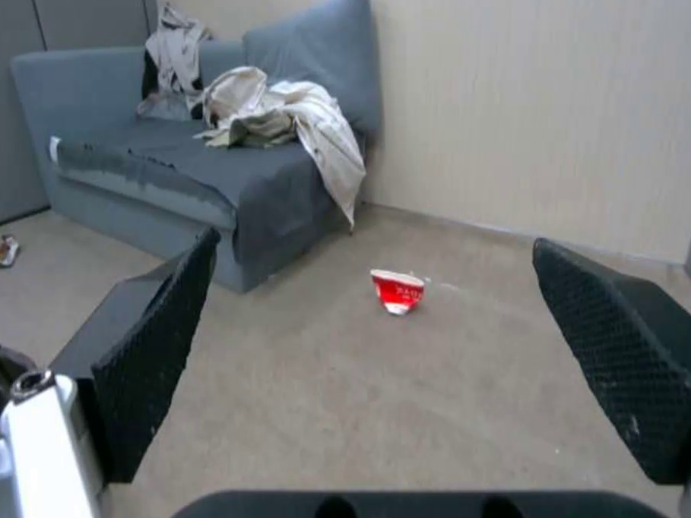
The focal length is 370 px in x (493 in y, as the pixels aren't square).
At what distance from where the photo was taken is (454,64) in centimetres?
135.2

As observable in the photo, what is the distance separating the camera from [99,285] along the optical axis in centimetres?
127.0

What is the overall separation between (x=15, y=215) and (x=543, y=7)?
2337 millimetres

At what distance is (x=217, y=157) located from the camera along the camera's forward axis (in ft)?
4.075

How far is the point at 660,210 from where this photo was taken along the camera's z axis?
115.0 cm

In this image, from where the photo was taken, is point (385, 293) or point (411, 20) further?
point (411, 20)

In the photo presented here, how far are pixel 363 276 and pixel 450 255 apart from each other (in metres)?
0.322

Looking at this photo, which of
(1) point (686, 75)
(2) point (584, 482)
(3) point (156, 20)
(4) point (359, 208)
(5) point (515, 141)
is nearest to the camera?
(2) point (584, 482)

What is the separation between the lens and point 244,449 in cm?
72.6

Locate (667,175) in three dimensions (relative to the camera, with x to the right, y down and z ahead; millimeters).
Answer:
(984, -192, 1118)

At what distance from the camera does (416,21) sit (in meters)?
1.379

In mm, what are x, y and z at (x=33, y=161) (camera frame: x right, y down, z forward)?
(-1510, -356, 1795)

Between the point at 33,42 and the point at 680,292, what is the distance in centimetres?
262.7

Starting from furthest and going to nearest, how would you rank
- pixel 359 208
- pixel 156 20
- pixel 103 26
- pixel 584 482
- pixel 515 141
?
pixel 156 20, pixel 103 26, pixel 359 208, pixel 515 141, pixel 584 482

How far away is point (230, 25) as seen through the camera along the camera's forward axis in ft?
6.101

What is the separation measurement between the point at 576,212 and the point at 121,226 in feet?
5.623

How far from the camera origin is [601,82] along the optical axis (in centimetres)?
114.0

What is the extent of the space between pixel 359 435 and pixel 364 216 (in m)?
0.947

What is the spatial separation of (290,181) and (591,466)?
93.0 centimetres

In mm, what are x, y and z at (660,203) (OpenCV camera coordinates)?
(987, -130, 1145)

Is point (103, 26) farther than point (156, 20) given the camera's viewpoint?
No

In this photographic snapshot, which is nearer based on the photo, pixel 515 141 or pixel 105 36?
pixel 515 141

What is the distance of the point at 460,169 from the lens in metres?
1.440
